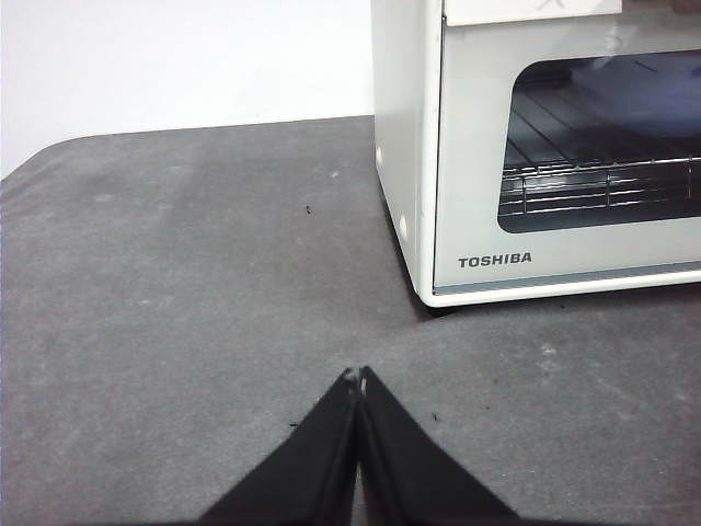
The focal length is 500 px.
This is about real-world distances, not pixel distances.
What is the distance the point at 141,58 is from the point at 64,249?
0.313m

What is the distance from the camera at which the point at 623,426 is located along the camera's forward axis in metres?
0.244

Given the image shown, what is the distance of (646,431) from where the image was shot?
0.793ft

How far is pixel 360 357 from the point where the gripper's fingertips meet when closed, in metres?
0.173

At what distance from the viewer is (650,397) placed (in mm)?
258

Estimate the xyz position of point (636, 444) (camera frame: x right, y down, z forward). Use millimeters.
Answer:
(131, 85, 236)

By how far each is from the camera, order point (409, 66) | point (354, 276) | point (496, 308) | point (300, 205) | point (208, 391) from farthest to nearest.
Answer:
point (300, 205) → point (354, 276) → point (496, 308) → point (208, 391) → point (409, 66)

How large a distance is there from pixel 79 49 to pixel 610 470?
69.0 cm

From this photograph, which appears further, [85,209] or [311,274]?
[85,209]

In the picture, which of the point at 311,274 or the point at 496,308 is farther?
the point at 311,274

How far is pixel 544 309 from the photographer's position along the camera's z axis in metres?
0.322

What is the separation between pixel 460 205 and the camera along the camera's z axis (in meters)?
0.259

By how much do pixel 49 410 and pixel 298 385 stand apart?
136 millimetres

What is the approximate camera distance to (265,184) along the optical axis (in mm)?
510

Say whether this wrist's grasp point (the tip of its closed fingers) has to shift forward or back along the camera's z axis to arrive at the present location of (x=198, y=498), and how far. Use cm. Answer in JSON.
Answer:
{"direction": "forward", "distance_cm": 10.2}

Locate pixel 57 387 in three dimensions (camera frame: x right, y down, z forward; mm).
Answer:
(-173, 71, 287)

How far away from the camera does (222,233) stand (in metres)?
0.428

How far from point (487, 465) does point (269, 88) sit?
1.830 ft

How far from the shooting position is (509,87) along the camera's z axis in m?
0.226

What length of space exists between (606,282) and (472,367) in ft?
0.308

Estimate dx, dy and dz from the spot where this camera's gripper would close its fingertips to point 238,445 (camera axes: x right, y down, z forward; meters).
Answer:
(-0.061, 0.060, 0.123)

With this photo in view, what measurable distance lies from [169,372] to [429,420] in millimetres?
153

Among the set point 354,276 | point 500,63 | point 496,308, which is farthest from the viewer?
point 354,276

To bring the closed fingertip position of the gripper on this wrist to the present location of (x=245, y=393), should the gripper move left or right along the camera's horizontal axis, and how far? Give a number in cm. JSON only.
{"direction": "left", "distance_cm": 6.3}

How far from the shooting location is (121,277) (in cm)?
37.8

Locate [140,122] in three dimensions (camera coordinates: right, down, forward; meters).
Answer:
(-0.288, -0.187, 0.660)
